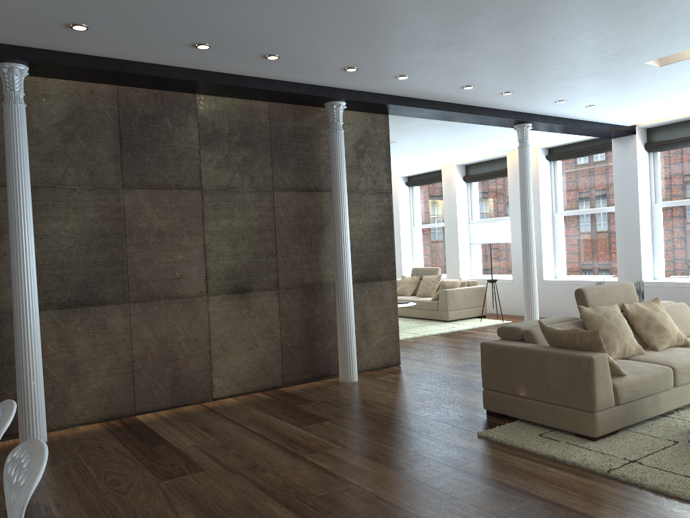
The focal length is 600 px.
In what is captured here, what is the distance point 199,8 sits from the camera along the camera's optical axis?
154 inches

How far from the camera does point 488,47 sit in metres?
4.99

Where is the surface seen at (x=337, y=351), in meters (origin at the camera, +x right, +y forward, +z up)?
(-0.08, 6.46, -0.99)

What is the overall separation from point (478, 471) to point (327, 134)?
13.1ft

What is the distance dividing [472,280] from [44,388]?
7880 millimetres

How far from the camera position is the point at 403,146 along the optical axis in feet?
31.8

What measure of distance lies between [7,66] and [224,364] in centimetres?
308

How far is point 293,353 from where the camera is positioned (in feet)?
20.2

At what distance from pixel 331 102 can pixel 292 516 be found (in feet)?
13.8

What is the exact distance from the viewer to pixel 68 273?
4986 millimetres

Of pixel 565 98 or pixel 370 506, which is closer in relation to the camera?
pixel 370 506

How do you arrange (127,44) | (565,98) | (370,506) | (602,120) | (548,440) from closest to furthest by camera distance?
(370,506), (548,440), (127,44), (565,98), (602,120)

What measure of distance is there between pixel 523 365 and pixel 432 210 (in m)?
9.15

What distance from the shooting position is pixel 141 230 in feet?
17.5

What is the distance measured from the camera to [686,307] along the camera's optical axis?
230 inches

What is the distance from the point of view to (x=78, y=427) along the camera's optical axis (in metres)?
5.00

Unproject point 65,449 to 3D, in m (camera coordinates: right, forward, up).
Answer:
(-2.07, 4.41, -1.41)

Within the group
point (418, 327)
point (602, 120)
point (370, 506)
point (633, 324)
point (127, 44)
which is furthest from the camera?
point (418, 327)

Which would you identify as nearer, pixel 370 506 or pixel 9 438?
pixel 370 506

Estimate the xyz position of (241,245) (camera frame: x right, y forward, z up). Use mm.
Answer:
(-1014, 5857, 129)

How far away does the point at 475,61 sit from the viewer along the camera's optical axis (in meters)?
5.34

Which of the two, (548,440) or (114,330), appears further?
(114,330)

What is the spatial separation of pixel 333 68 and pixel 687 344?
394 cm
